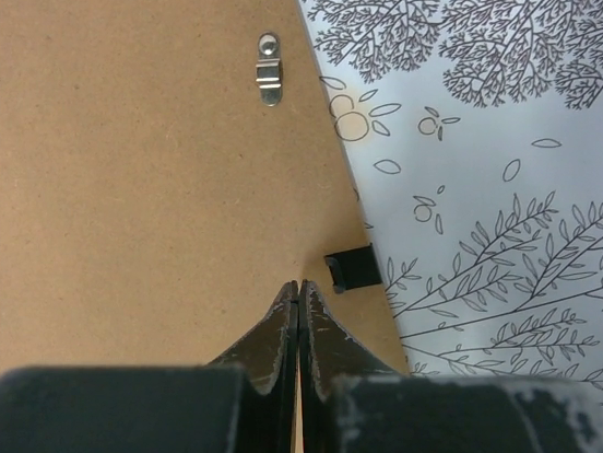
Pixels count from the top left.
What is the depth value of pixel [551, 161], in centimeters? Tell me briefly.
The distance between the lens and pixel [551, 161] is 13.1 cm.
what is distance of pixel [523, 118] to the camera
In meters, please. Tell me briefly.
From the viewpoint of this photo, pixel [523, 118] is 0.130 m away.
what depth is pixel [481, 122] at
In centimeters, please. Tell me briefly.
Pixel [481, 122] appears at a camera distance of 13.3 cm.
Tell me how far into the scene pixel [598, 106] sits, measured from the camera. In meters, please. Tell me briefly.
The distance from the camera to pixel [598, 106] is 0.124 m.
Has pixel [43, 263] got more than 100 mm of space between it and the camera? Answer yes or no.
yes
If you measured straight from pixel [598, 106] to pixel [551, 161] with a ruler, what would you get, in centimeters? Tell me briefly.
The 3D distance between pixel [598, 106] and pixel [551, 161] comes to 1.9 cm.
